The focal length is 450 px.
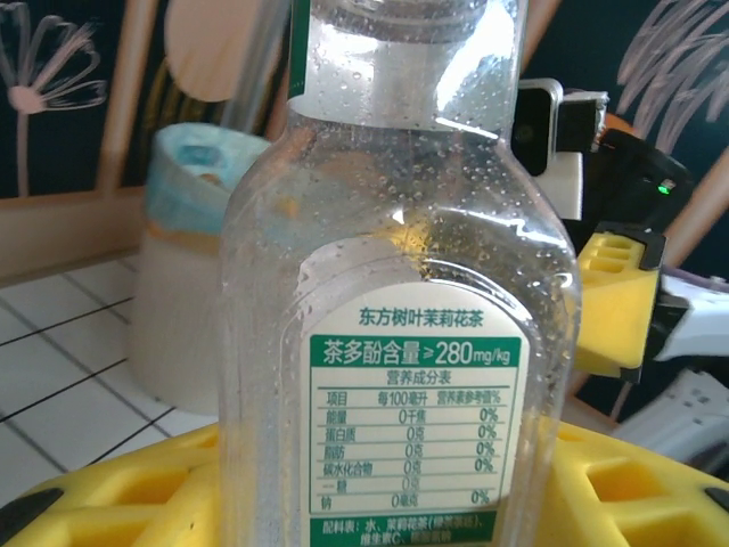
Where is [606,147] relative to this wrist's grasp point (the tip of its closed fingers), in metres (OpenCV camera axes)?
(0.142, -0.110, 0.168)

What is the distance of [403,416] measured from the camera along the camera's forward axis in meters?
0.061

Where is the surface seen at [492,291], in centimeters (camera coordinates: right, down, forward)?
(1.7, 0.2, 6.0)

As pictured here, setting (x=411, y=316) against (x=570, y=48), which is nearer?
(x=411, y=316)

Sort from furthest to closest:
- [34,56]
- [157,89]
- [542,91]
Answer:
[157,89], [34,56], [542,91]

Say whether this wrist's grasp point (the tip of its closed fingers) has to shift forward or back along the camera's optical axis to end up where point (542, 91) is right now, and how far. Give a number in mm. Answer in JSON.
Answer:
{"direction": "forward", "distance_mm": 106}

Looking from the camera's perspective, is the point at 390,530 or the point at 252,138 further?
the point at 252,138

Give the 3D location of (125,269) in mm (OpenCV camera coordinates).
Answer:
(-399, -11, 756)

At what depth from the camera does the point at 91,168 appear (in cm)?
68.1

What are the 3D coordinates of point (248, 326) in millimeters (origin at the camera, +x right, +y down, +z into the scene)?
(-15, 7, 61)

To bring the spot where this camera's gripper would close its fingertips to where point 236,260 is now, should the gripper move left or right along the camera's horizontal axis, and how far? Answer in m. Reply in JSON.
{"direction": "left", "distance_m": 0.019}

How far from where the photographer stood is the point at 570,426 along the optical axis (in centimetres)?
8.1

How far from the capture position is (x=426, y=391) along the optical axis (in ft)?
0.198

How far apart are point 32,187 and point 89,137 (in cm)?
10.4

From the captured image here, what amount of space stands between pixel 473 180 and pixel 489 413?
0.109ft

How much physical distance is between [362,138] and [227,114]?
2.960 ft

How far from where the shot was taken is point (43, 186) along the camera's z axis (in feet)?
2.064

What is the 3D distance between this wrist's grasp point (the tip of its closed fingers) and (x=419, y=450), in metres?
0.034

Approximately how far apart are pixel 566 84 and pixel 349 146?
73.4cm

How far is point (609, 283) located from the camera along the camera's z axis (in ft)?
0.471

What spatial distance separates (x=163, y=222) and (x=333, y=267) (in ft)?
1.418

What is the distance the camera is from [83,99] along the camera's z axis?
24.12 inches

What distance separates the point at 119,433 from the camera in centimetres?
50.0

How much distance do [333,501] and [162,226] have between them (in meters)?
0.436

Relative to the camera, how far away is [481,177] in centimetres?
6.7

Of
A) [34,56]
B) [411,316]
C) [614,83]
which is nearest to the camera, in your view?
[411,316]
